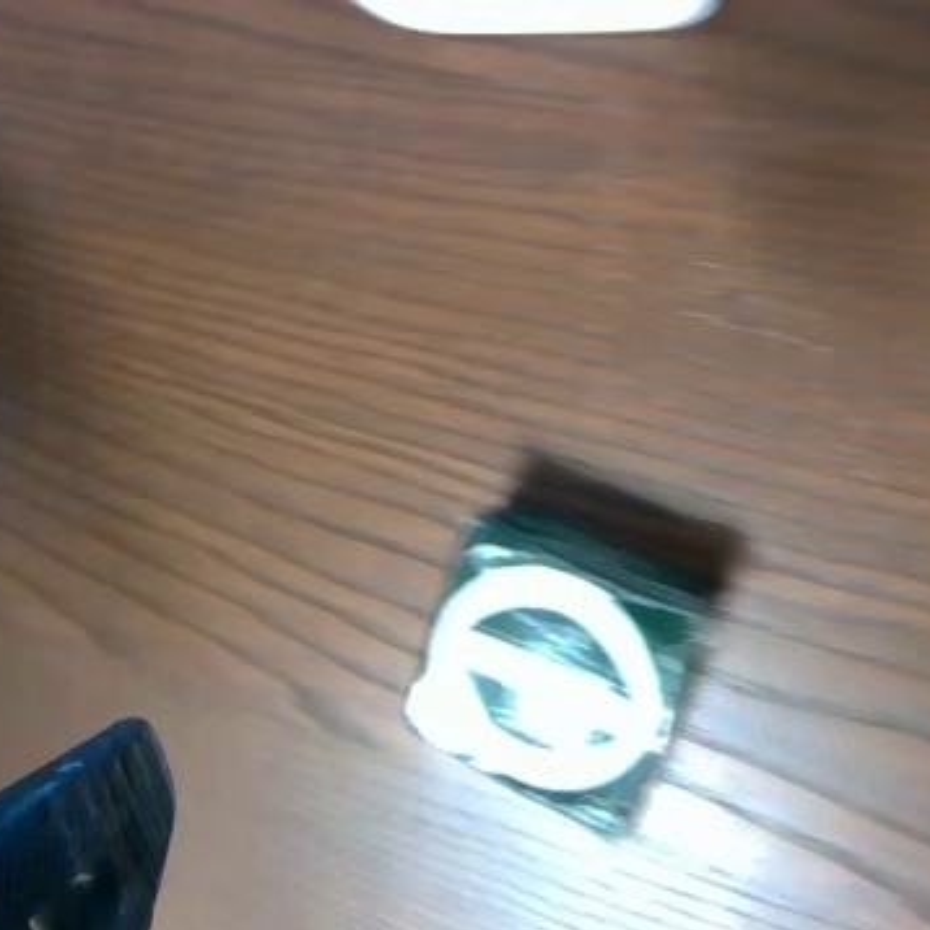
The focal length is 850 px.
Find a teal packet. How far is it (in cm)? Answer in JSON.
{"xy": [575, 606], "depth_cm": 20.2}
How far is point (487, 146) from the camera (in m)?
0.220
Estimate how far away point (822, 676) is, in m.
0.208
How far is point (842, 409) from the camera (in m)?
0.200
